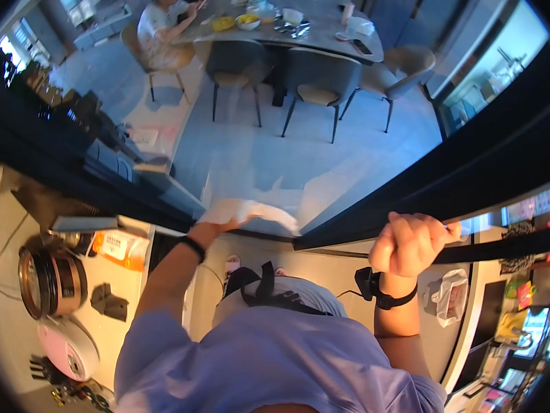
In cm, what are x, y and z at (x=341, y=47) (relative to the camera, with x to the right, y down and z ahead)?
(35.9, -83.8, 84.6)

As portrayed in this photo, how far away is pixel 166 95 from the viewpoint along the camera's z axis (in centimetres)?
154.2

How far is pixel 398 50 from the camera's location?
1.222 m

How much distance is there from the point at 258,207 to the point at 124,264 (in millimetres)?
492

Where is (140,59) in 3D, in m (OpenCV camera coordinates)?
(-1.059, -1.151, 1.109)

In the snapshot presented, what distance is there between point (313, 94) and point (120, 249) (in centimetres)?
122.4

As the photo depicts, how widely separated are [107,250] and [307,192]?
1163 millimetres

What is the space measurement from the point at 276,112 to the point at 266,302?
1.503 metres

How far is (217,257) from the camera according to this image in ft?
4.092

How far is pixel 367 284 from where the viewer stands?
327mm

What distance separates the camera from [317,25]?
0.858m

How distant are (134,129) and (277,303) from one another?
0.788 metres

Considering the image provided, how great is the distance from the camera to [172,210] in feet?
3.127

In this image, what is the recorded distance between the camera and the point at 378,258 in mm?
208

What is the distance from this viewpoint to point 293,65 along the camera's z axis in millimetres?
971

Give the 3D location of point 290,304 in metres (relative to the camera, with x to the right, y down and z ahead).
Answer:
(0.030, 0.186, 0.371)

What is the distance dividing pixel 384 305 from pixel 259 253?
42.26 inches

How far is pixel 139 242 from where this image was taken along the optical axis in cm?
56.1
